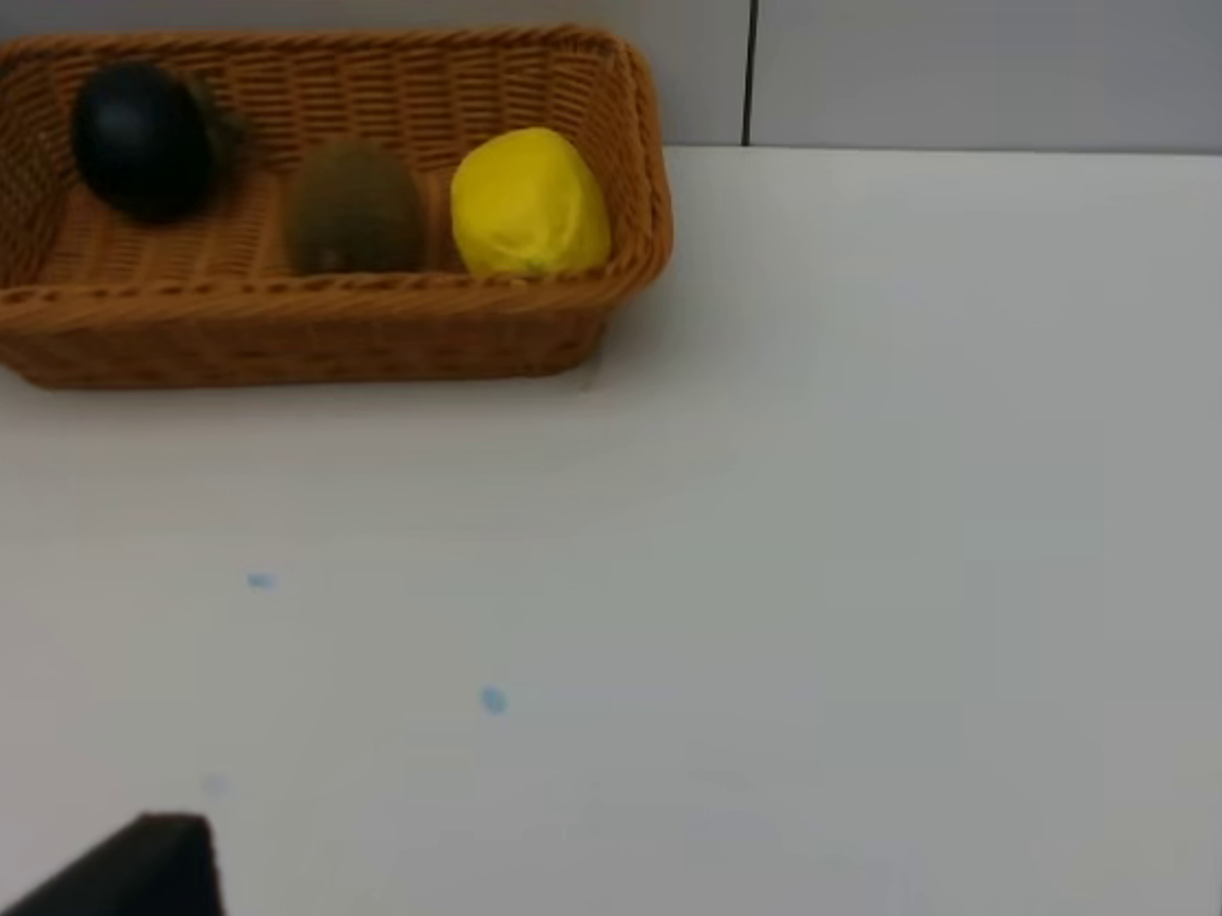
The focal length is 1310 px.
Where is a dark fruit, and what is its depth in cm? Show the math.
Position in the image: (143, 130)
Opposite edges: (145, 64), (145, 219)
Apparent size = 219 - 64 = 155 px
Physical size ≈ 6.4 cm
Depth = focal length * physical size / apparent size = 1310 * 6.4 / 155 = 54.1 cm
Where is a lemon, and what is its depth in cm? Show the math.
Position in the image: (525, 195)
Opposite edges: (451, 212), (602, 193)
Apparent size = sqrt((602 - 451)^2 + (212 - 193)^2) = 152 px
Physical size ≈ 6.1 cm
Depth = focal length * physical size / apparent size = 1310 * 6.1 / 152 = 52.6 cm
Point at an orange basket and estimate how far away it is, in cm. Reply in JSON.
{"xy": [99, 300], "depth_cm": 47.3}
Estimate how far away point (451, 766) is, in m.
0.423
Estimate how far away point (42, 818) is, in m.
0.406
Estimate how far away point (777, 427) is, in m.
0.530
